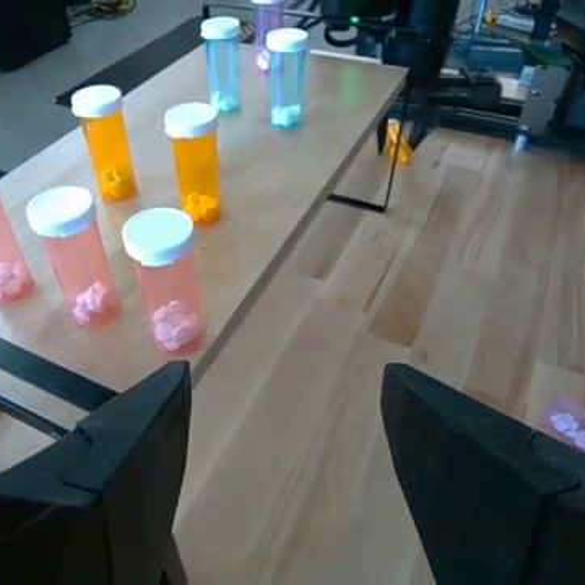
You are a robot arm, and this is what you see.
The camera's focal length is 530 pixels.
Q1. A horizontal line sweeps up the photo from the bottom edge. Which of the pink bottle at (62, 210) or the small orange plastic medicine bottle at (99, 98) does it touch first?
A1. the pink bottle

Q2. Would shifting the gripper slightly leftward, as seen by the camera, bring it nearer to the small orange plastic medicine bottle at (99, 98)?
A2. yes

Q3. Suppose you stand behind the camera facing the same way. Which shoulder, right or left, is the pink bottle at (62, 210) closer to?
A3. left

